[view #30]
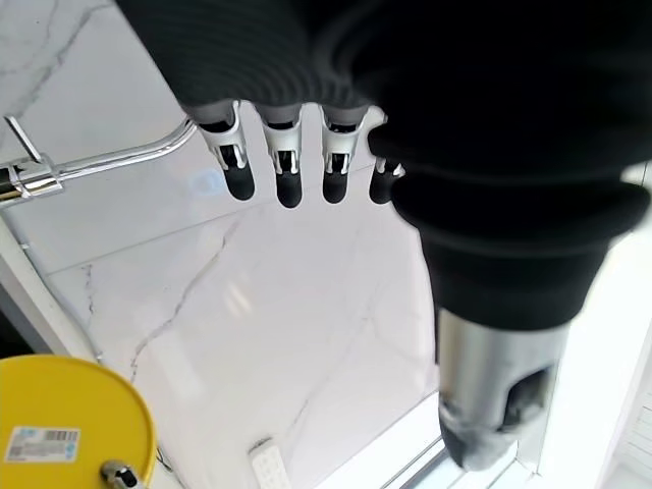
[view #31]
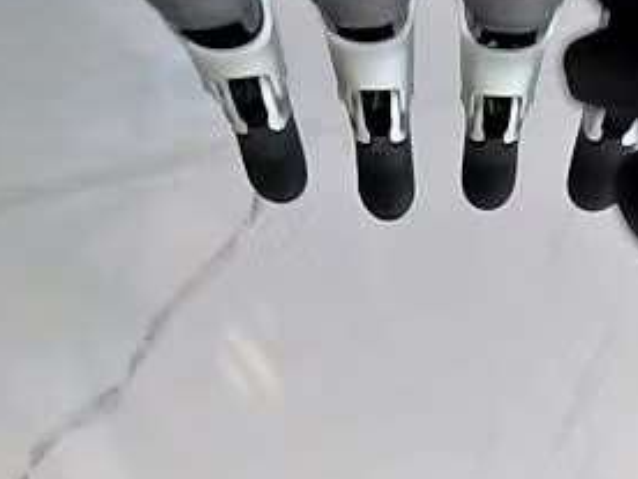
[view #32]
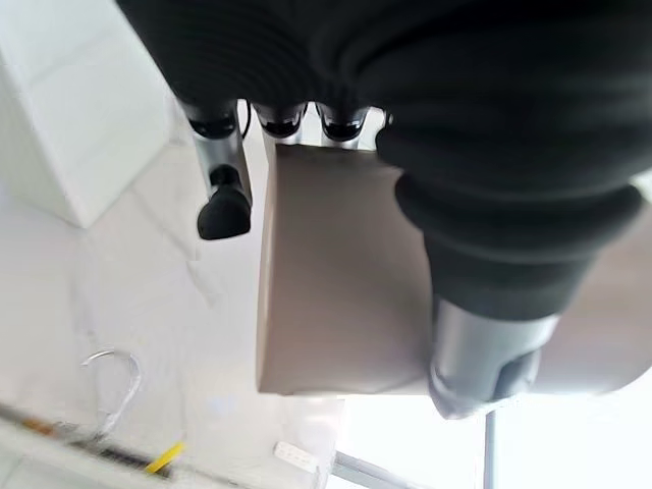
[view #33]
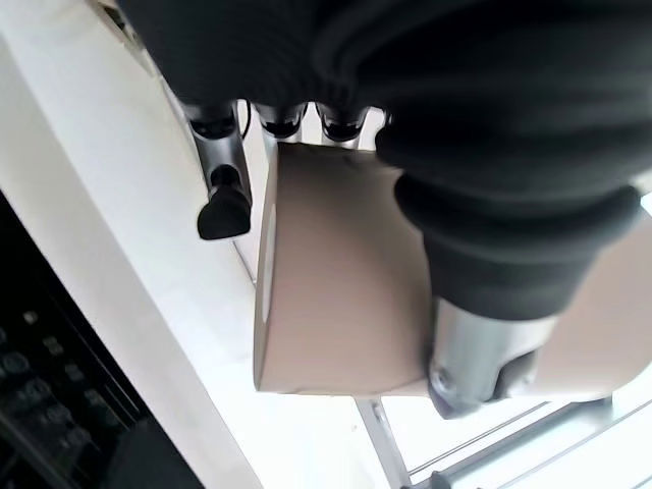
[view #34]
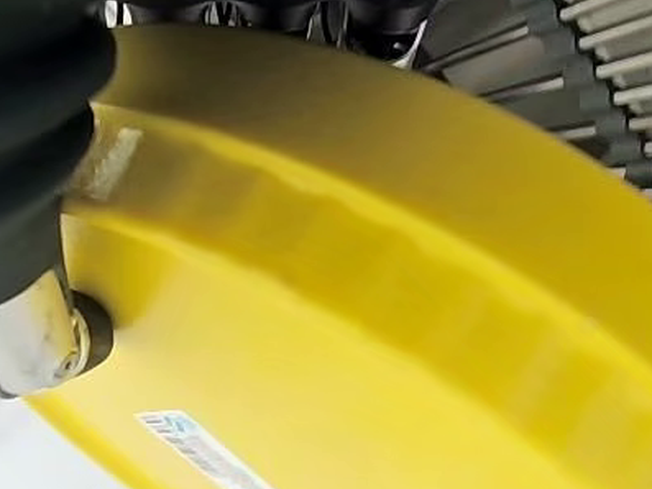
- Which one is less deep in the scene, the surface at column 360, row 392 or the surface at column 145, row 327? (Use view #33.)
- the surface at column 360, row 392
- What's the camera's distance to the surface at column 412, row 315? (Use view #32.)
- roughly 9.5 cm
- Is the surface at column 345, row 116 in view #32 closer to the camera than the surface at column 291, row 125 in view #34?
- no
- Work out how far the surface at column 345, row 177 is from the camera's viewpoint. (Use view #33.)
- roughly 9.8 cm
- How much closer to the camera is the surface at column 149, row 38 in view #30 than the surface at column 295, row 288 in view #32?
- 2.5 cm
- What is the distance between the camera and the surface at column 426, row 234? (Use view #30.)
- roughly 6.3 cm
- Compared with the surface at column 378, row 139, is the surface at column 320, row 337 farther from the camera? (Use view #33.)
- yes
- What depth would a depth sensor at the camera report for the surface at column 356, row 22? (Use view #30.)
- roughly 5.4 cm
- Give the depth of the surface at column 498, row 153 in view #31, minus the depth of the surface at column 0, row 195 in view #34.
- 11.0 cm
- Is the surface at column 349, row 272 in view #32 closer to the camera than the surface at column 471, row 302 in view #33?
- no
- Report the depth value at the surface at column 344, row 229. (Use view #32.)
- roughly 9.8 cm
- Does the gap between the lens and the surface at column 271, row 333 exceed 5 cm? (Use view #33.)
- yes
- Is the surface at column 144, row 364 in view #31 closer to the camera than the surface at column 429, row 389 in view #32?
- no
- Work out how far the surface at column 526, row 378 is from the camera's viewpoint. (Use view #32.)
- roughly 8.2 cm
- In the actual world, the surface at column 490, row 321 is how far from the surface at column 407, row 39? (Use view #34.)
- roughly 6.3 cm
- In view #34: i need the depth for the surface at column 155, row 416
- roughly 15.0 cm
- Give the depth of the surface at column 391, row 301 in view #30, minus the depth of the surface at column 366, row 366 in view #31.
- 23.2 cm
